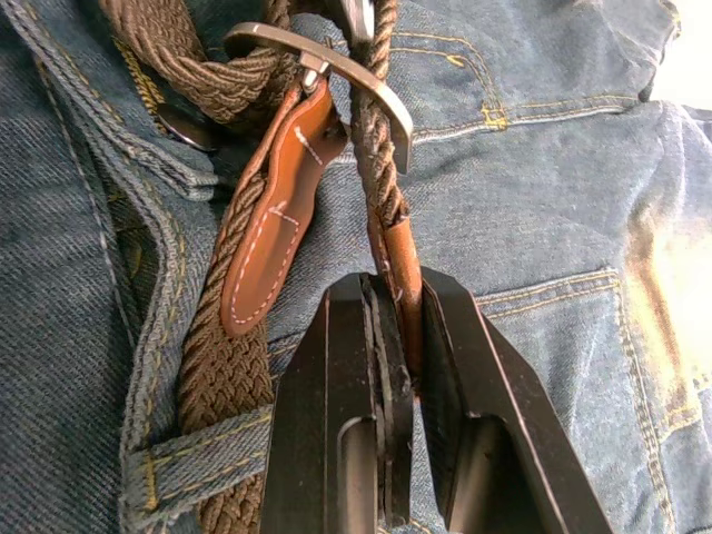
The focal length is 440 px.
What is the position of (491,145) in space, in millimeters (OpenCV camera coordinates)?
(66, -58, 214)

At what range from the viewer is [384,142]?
0.276 feet

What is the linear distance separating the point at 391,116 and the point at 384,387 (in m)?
0.05

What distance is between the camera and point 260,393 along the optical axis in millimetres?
109

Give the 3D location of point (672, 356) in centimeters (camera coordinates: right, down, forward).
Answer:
(20.5, 6.0, 28.1)

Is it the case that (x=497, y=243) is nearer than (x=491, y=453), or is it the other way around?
(x=491, y=453)

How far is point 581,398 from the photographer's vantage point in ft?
0.72

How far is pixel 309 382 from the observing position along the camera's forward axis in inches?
2.52

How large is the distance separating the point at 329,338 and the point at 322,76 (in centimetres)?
5.6

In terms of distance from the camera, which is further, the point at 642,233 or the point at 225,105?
the point at 642,233

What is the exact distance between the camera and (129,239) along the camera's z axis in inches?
4.43

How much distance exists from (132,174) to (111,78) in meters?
0.03

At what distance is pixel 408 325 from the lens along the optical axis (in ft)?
0.26

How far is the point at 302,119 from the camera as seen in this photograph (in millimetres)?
97

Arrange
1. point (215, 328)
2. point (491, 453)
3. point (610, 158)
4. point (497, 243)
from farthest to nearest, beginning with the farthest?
point (610, 158), point (497, 243), point (215, 328), point (491, 453)

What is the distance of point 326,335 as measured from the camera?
70 millimetres

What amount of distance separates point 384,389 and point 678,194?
325mm

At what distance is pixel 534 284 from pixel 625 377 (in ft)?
0.30

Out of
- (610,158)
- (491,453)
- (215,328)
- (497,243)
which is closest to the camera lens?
(491,453)

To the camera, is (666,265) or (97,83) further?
(666,265)

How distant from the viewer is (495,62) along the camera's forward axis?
0.748 ft

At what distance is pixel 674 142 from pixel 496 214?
0.19 metres

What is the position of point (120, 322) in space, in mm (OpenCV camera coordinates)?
(-57, 14, 107)
